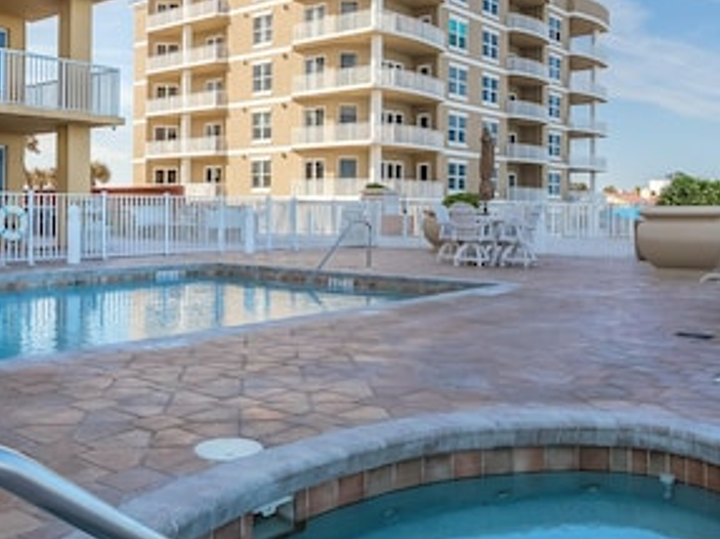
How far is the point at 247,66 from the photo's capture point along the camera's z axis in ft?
115

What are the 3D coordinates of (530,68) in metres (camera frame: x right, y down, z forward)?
(8.81, -10.43, 38.61)

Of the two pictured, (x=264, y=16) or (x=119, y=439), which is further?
(x=264, y=16)

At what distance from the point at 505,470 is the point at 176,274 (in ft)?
30.8

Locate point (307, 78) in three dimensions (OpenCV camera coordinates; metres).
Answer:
(-2.23, -8.14, 31.74)

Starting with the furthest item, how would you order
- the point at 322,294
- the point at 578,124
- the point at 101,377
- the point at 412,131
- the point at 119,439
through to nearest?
the point at 578,124 > the point at 412,131 > the point at 322,294 > the point at 101,377 > the point at 119,439

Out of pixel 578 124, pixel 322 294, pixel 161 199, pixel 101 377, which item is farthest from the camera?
pixel 578 124

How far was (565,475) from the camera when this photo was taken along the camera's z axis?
3.86 metres

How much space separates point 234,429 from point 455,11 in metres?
33.0

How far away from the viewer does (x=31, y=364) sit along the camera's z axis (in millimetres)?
5160

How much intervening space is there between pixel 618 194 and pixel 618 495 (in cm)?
4909

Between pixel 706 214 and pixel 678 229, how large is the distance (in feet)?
1.56

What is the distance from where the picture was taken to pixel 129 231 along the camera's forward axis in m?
14.9

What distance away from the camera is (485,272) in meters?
12.0

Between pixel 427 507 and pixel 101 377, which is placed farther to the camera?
pixel 101 377

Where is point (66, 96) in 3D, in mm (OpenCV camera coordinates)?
(-5690, -3381, 14534)

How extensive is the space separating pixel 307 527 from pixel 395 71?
28472 millimetres

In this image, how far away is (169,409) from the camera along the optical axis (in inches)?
162

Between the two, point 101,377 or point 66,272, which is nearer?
point 101,377

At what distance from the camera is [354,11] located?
30991mm

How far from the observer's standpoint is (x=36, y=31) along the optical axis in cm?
1913

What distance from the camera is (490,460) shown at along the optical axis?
12.5 feet

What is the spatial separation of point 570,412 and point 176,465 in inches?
78.6
